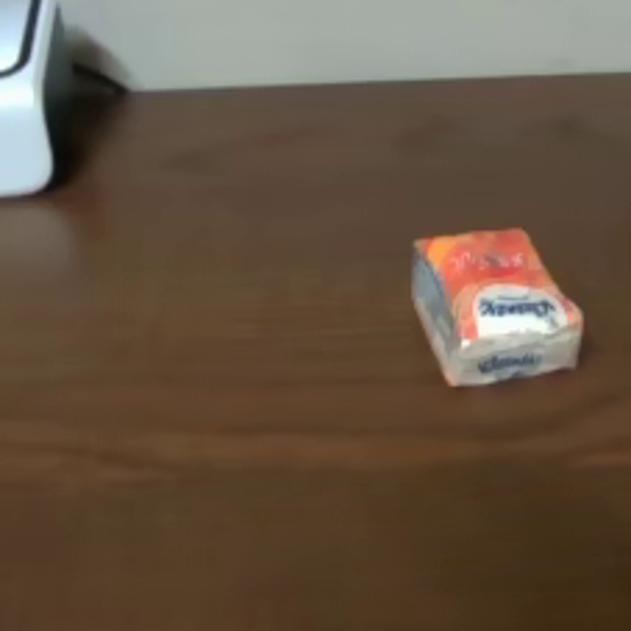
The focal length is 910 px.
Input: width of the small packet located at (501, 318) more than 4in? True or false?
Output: False
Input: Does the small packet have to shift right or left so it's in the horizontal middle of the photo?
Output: Left
